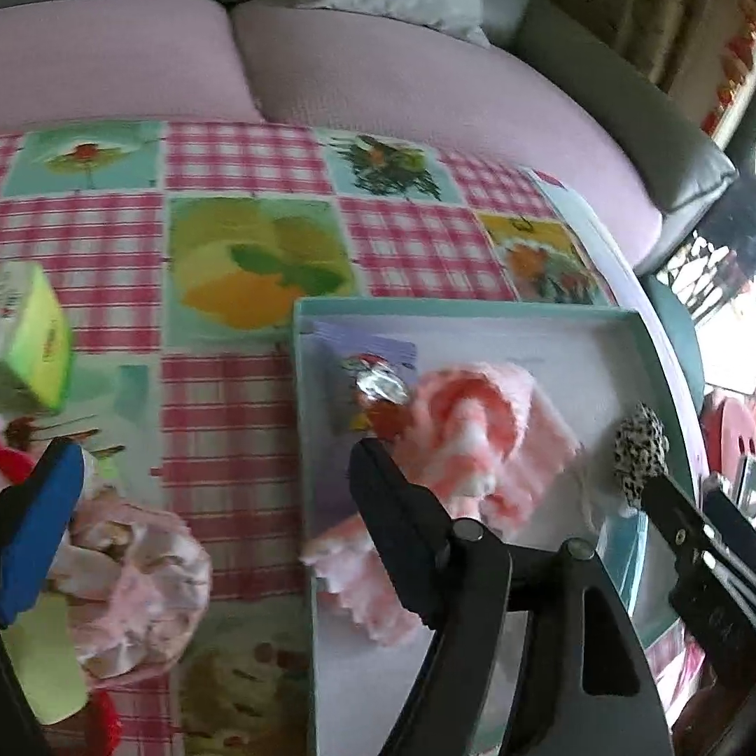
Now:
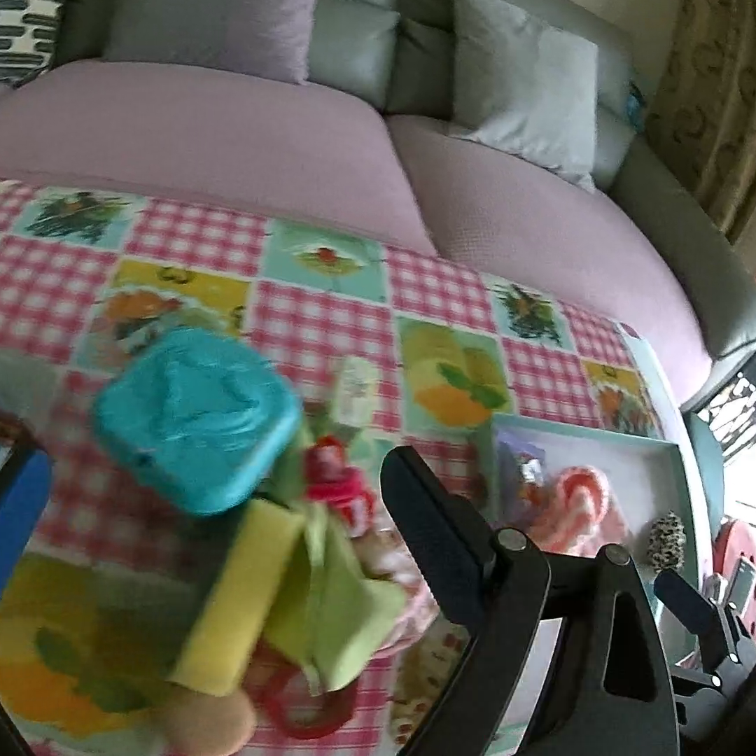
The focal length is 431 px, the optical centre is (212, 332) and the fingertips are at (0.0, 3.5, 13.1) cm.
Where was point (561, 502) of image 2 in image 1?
[426, 432]
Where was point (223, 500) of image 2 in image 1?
out of view
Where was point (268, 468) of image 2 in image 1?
out of view
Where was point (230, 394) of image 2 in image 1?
out of view
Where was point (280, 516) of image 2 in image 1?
out of view
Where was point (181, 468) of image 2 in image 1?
out of view
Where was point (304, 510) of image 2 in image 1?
out of view
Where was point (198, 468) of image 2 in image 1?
out of view
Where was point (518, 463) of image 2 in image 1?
[350, 371]
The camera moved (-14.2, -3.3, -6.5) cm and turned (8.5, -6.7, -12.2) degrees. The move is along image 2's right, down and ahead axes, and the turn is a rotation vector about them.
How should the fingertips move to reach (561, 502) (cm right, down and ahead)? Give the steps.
Match in image 1: (426, 432)
Lens distortion: too large to triangulate
Depth ≈ 19.6 cm
Right of the camera ≈ 22.8 cm
Down from the camera ≈ 11.1 cm
From the fingertips = (right, down, depth) - fingertips = (22.8, 11.1, 19.6) - (0.0, 3.5, 13.1) = (22.8, 7.6, 6.5) cm
If I closed now, would that point be between the fingertips? no
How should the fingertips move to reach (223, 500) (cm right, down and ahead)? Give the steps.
Match in image 1: out of view, so can't triangulate
Depth ≈ 16.8 cm
Right of the camera ≈ 0.4 cm
Down from the camera ≈ 6.9 cm
From the fingertips = (right, down, depth) - fingertips = (0.4, 6.9, 16.8) - (0.0, 3.5, 13.1) = (0.4, 3.4, 3.7) cm
If I closed now, would that point be between the fingertips? no
